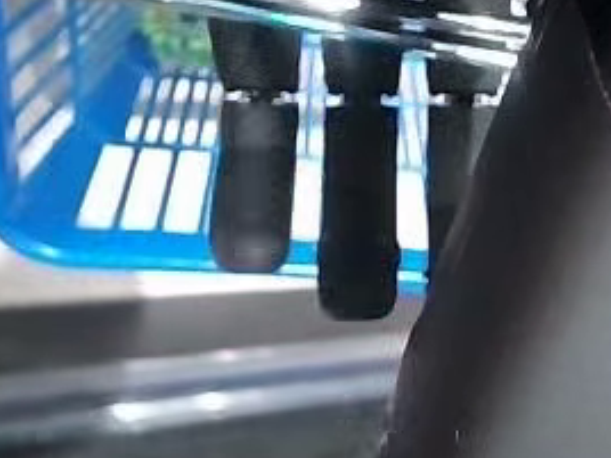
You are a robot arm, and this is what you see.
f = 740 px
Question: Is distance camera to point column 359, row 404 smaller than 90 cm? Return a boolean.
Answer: true

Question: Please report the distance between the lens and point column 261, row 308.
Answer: 74.2 cm, roughly.

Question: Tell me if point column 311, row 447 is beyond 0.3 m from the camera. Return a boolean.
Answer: true

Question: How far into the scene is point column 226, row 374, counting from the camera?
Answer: Its depth is about 66.0 cm.

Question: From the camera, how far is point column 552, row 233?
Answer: About 6.9 cm from the camera.

